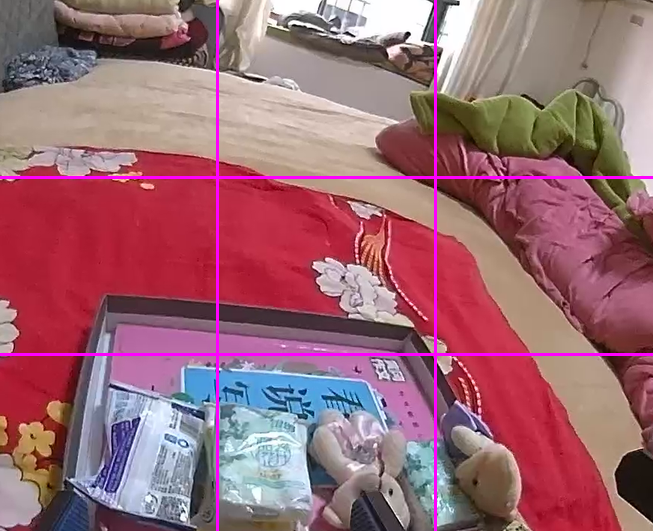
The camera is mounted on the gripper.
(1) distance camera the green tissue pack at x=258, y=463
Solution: Approximately 9.7 inches.
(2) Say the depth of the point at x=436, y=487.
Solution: Approximately 11.3 inches.
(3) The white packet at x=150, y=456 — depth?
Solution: Approximately 9.3 inches.
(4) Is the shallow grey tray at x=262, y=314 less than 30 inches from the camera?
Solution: Yes.
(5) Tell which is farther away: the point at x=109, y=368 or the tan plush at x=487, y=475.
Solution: The point at x=109, y=368.
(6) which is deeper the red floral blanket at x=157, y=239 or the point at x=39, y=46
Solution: The point at x=39, y=46.
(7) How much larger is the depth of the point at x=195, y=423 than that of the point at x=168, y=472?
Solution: Approximately 2.2 inches.
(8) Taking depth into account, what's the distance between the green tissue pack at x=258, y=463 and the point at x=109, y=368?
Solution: Approximately 6.0 inches.
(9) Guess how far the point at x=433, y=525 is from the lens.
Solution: Approximately 10.3 inches.
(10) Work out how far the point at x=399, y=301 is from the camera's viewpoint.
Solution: Approximately 21.8 inches.
